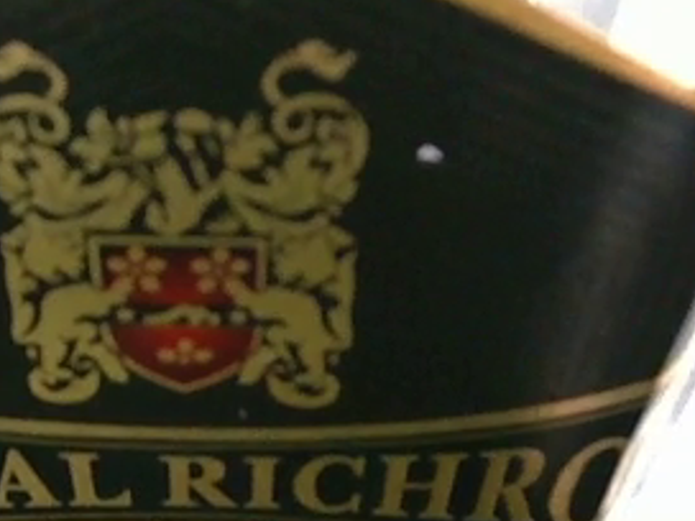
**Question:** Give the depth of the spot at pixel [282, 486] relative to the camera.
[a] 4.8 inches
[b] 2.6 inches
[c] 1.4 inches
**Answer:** [b]

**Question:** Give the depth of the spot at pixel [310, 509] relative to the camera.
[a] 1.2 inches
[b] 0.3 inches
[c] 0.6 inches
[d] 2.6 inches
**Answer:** [d]

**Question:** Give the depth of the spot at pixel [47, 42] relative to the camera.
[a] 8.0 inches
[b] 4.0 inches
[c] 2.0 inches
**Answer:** [c]

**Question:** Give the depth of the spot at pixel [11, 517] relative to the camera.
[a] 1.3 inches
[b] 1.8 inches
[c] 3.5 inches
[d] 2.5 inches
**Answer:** [d]

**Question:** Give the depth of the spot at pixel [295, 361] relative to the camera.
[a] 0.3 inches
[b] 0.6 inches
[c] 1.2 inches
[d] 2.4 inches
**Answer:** [d]

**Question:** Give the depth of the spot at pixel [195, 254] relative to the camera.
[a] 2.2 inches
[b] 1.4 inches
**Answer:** [a]

